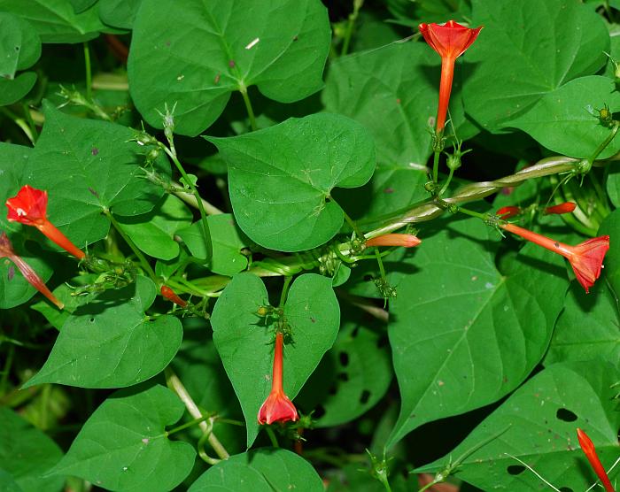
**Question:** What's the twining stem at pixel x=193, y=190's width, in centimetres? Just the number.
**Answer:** 0.2

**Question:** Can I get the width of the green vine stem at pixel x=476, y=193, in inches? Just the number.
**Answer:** 0.2

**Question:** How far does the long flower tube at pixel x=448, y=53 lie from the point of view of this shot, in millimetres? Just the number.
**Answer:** 305

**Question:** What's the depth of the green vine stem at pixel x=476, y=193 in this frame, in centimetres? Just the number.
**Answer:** 32.7

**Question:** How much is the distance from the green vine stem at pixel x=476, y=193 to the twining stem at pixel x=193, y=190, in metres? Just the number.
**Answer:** 0.088

